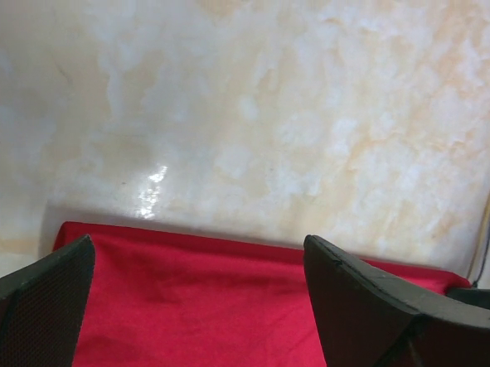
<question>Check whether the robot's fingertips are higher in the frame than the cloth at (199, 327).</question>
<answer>Yes.</answer>
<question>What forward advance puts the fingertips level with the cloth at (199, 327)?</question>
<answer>Around 0.8 centimetres forward.</answer>
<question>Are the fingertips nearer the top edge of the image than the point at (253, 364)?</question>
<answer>Yes.</answer>
